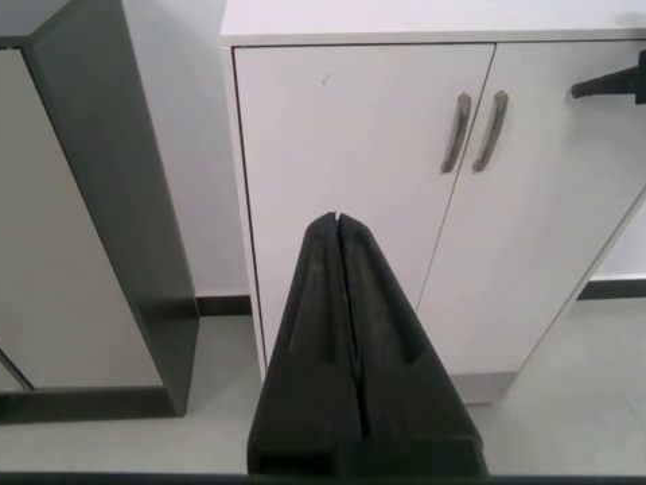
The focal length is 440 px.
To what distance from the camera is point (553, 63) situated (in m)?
0.43

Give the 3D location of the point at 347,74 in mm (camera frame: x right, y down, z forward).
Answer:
(22, -154, 413)

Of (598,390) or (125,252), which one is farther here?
(598,390)

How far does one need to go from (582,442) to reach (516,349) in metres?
0.31

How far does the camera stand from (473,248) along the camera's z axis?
2.005ft

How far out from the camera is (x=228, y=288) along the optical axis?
3.481ft

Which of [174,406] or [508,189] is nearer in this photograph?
[508,189]

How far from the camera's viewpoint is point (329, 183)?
0.50 meters

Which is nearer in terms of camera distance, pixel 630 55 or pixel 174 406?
pixel 630 55

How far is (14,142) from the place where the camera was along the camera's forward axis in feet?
1.41

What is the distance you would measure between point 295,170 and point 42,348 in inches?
21.14

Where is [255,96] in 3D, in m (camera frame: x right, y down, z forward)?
(-0.065, -0.136, 0.416)

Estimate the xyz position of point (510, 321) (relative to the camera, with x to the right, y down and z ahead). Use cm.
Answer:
(30.9, 13.1, 75.3)

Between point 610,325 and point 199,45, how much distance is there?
112.2 centimetres

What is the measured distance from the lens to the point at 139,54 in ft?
2.15

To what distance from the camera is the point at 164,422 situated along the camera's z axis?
0.92 m

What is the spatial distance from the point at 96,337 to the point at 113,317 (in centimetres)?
7.1

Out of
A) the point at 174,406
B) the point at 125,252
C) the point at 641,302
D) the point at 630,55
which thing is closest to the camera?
the point at 630,55

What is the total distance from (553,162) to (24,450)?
1066 mm

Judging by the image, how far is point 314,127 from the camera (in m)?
0.45

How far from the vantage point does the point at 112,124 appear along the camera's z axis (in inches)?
22.07

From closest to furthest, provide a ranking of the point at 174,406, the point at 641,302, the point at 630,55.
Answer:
the point at 630,55, the point at 174,406, the point at 641,302

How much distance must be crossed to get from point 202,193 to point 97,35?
364mm
